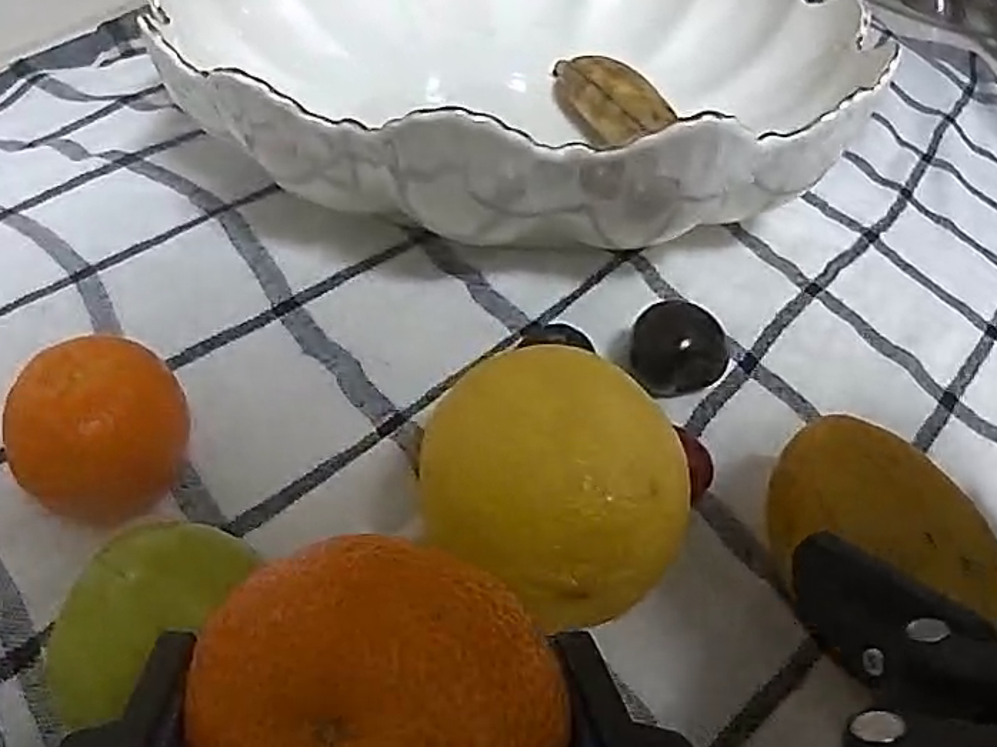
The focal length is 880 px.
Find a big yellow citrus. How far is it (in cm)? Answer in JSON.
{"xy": [556, 484], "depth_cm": 15.3}
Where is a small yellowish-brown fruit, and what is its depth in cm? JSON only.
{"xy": [613, 99], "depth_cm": 29.7}
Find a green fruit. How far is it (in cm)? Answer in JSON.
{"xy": [120, 617], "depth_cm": 13.9}
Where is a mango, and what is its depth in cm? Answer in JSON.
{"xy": [884, 524], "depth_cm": 15.9}
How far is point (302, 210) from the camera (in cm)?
30.2
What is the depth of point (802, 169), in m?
0.23
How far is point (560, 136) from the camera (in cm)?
32.2
